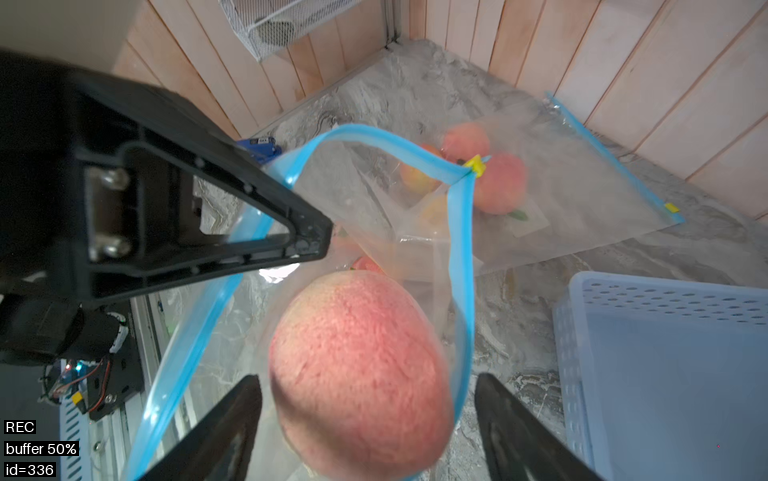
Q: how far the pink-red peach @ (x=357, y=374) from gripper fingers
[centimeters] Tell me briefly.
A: Around 1.8 centimeters, I'd say.
